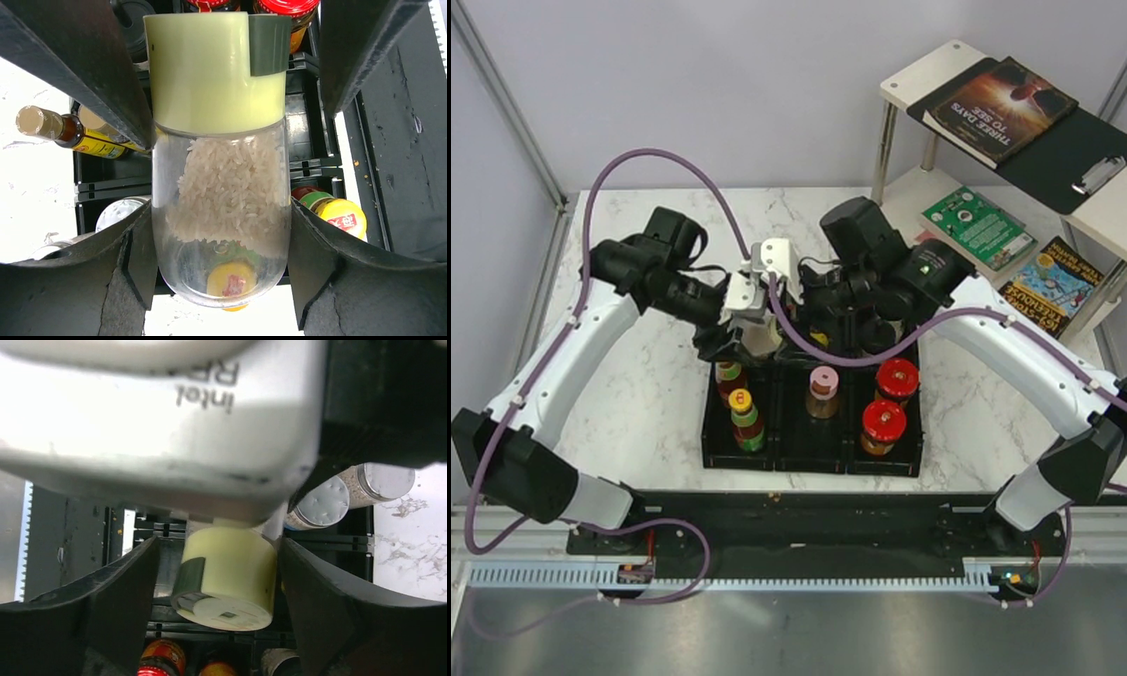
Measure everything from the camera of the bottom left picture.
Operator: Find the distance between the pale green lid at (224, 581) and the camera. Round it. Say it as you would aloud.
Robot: eleven centimetres
